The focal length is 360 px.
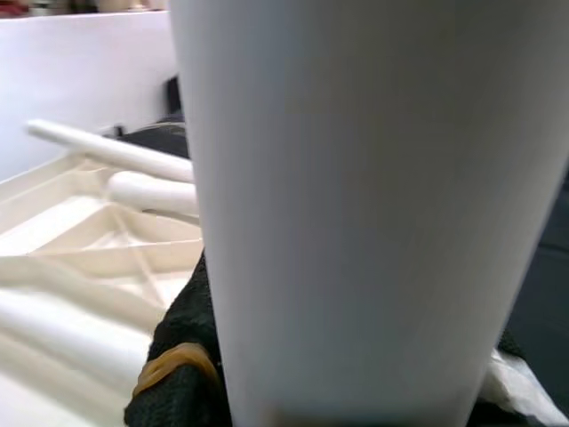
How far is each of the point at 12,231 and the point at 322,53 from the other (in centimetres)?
37.4

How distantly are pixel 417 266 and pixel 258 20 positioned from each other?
3.9 cm

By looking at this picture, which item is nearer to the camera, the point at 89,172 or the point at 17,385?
the point at 17,385

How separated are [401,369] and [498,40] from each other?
0.051 m

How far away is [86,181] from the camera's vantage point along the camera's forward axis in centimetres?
36.1

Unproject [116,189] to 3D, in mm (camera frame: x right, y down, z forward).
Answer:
(-152, -20, 322)

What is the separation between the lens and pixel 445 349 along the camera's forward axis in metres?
0.060

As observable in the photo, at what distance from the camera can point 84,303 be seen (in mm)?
230

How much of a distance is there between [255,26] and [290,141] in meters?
0.014

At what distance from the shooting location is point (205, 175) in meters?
0.056

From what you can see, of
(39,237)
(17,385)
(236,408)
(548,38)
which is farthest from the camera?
(39,237)

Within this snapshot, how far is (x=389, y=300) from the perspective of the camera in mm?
54

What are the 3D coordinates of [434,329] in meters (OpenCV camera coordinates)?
(0.024, 0.019, 0.057)

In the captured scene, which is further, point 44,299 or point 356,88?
point 44,299

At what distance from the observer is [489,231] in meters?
0.051

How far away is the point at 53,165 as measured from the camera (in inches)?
15.13

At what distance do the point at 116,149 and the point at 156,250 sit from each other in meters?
0.164

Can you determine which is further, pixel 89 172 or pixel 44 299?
pixel 89 172

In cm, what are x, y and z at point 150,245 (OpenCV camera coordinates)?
(-10.2, 2.6, 27.1)

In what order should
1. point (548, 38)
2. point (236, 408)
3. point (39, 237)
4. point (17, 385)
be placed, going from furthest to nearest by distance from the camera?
1. point (39, 237)
2. point (17, 385)
3. point (236, 408)
4. point (548, 38)

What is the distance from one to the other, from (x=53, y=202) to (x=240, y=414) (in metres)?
0.366

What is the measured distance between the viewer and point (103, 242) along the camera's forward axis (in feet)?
0.989

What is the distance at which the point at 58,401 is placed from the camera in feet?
0.625
